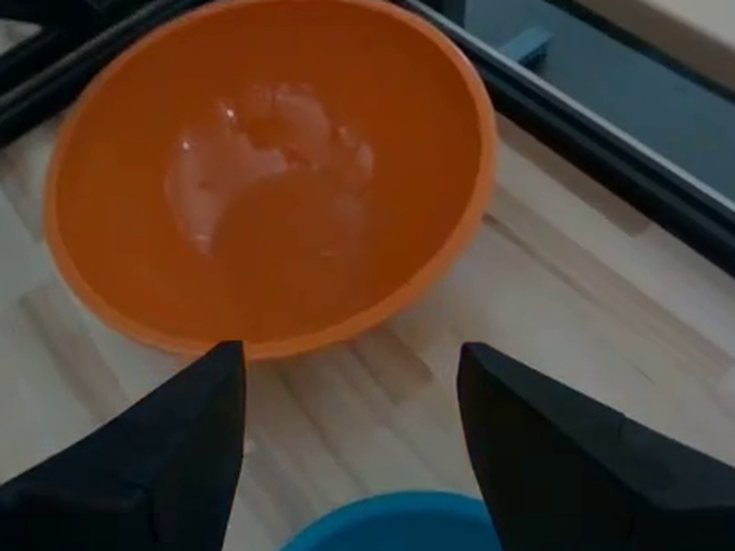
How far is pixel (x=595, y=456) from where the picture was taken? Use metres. Approx. 0.069 m.
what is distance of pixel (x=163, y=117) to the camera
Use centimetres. Approx. 33.3 cm.
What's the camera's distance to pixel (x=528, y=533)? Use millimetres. Approx. 84 mm.
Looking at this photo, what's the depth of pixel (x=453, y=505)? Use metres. Approx. 0.228 m.
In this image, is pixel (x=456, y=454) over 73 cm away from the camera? Nope.
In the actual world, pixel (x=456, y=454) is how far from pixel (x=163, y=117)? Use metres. Approx. 0.247 m.
